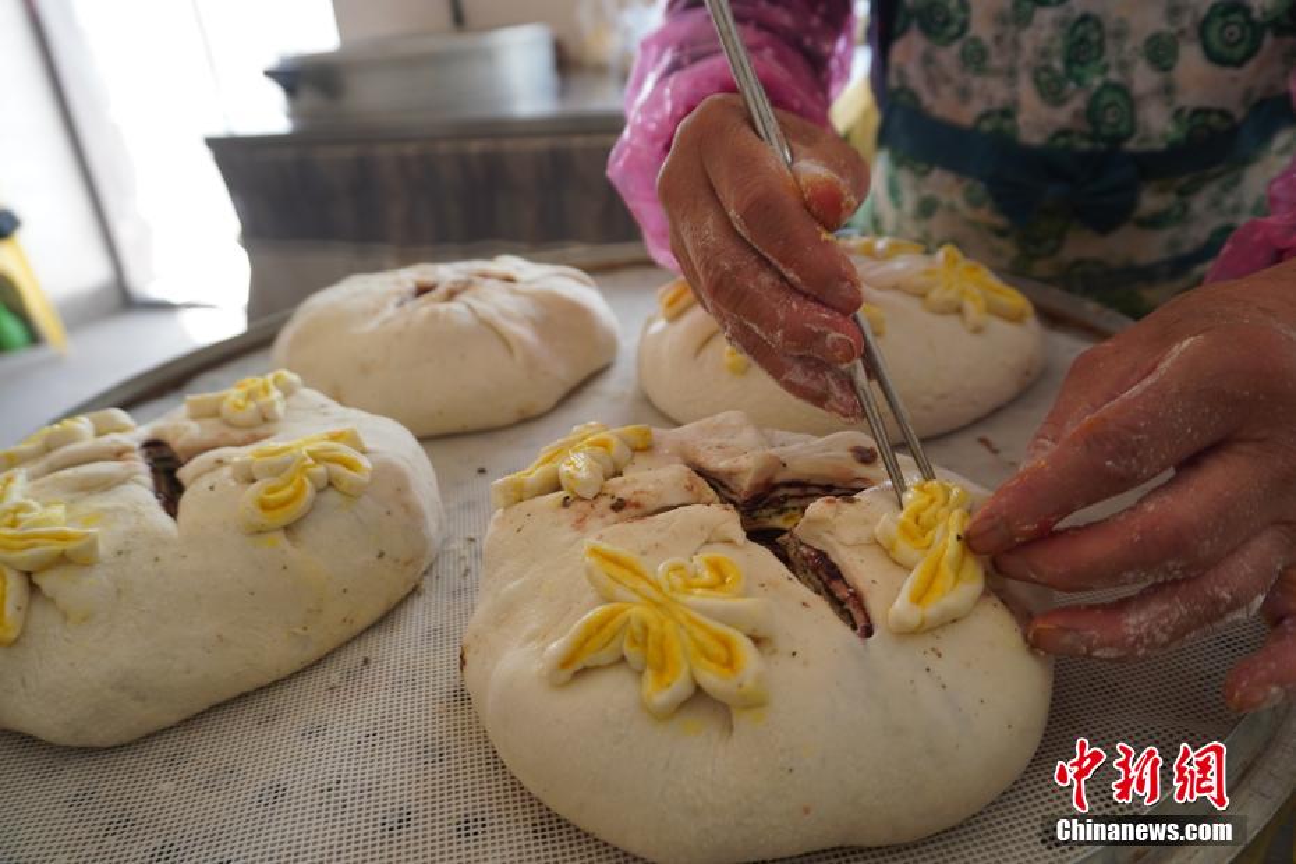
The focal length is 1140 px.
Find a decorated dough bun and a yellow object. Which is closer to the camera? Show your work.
Decorated dough bun: at (912, 324), depth ≈ 47.6 cm
Yellow object: at (668, 630), depth ≈ 30.8 cm
Compare the depths: 30.8 < 47.6
Closer to the camera: yellow object
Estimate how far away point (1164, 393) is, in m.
0.288
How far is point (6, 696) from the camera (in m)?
0.360
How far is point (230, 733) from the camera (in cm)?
36.5
